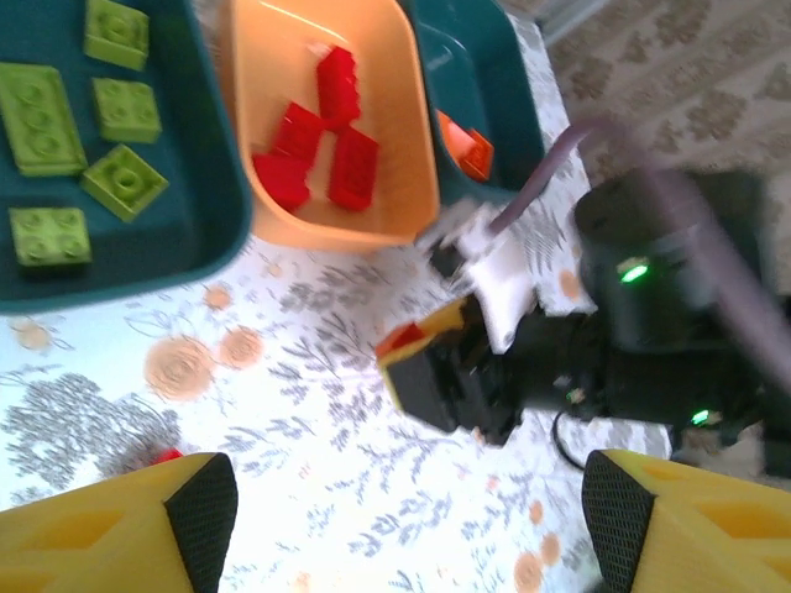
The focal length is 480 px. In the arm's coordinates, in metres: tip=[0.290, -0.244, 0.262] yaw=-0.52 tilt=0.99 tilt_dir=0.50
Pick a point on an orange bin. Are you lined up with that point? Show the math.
Orange bin: pixel (273, 42)
Going straight down, the gripper lands at: (144, 473)
Gap right in the picture ≈ 0.043 m
Gap up in the picture ≈ 0.343 m
Picture right, in the arm's axes = (cos(yaw), sin(yaw)) = (cos(-0.52), sin(-0.52)) = (0.868, -0.497)
Picture up, in the arm's axes = (-sin(yaw), cos(yaw)) = (0.497, 0.868)
Move = gap right * picture right + gap up * picture up = 0.043 * (0.868, -0.497) + 0.343 * (0.497, 0.868) = (0.208, 0.276) m
Target = tip + move = (0.290, -0.244) + (0.208, 0.276) = (0.498, 0.032) m
Length of the move = sqrt(0.208^2 + 0.276^2) = 0.346 m
Lined up (within 0.02 m)? 0.346 >= 0.02, so no
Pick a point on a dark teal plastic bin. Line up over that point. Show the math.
Dark teal plastic bin: pixel (193, 229)
Going straight down, the gripper lands at: (144, 473)
Gap right in the picture ≈ 0.004 m
Gap up in the picture ≈ 0.154 m
Picture right, in the arm's axes = (cos(yaw), sin(yaw)) = (cos(-0.52), sin(-0.52)) = (0.868, -0.497)
Picture up, in the arm's axes = (-sin(yaw), cos(yaw)) = (0.497, 0.868)
Move = gap right * picture right + gap up * picture up = 0.004 * (0.868, -0.497) + 0.154 * (0.497, 0.868) = (0.080, 0.132) m
Target = tip + move = (0.290, -0.244) + (0.080, 0.132) = (0.370, -0.112) m
Length of the move = sqrt(0.080^2 + 0.132^2) = 0.154 m
Already lined up (within 0.02 m)? 0.154 >= 0.02, so no
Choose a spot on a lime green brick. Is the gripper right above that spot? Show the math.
Lime green brick: pixel (40, 124)
Going straight down, the gripper lands at: (144, 473)
Gap right in the picture ≈ -0.088 m
Gap up in the picture ≈ 0.190 m
Picture right, in the arm's axes = (cos(yaw), sin(yaw)) = (cos(-0.52), sin(-0.52)) = (0.868, -0.497)
Picture up, in the arm's axes = (-sin(yaw), cos(yaw)) = (0.497, 0.868)
Move = gap right * picture right + gap up * picture up = -0.088 * (0.868, -0.497) + 0.190 * (0.497, 0.868) = (0.018, 0.209) m
Target = tip + move = (0.290, -0.244) + (0.018, 0.209) = (0.308, -0.035) m
Length of the move = sqrt(0.018^2 + 0.209^2) = 0.210 m
Lined up (within 0.02 m)? 0.210 >= 0.02, so no
